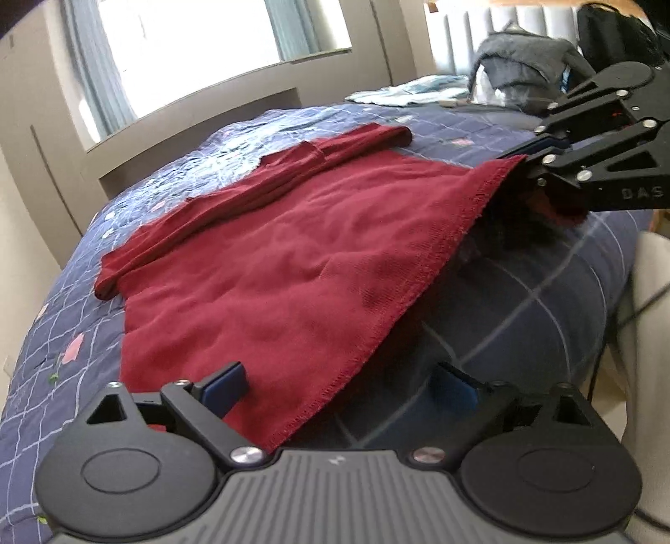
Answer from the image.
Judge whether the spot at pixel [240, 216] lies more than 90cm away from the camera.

No.

